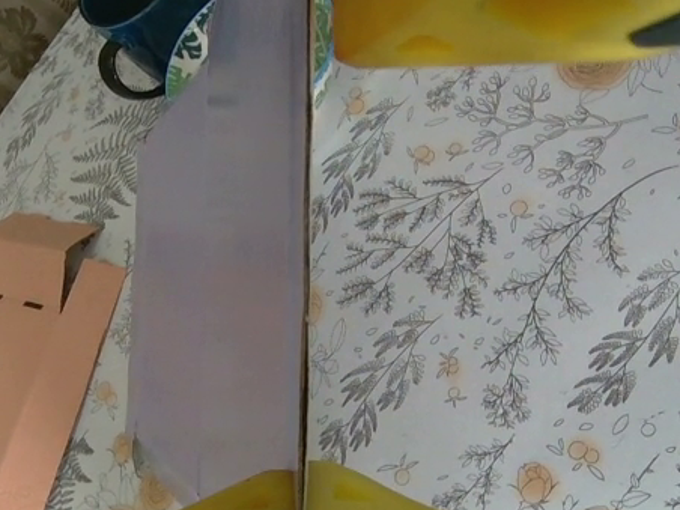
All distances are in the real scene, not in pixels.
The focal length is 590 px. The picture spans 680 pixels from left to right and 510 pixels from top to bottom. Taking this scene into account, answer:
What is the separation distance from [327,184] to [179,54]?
0.136 meters

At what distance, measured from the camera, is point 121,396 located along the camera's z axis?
38.7cm

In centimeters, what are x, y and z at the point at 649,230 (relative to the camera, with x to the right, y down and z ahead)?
(15.6, -1.2, 31.0)

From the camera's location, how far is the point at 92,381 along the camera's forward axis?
1.313ft

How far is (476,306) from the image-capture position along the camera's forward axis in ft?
1.072

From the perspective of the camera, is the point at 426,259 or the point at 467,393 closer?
the point at 467,393

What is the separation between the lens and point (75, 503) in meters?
0.373

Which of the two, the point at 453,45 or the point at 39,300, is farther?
the point at 39,300

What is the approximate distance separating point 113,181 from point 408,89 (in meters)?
0.239

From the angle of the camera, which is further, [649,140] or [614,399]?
[649,140]

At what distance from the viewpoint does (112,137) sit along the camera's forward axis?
0.474 metres

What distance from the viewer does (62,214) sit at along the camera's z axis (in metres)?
0.465

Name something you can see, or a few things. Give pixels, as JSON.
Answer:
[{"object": "paper box", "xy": [226, 255]}]

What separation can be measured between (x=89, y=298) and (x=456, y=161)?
0.890 feet

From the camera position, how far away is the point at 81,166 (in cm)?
47.6

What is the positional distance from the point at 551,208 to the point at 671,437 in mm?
127

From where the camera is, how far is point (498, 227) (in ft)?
1.105

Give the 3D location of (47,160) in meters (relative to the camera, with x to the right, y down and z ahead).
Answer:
(-0.255, -0.083, 0.494)
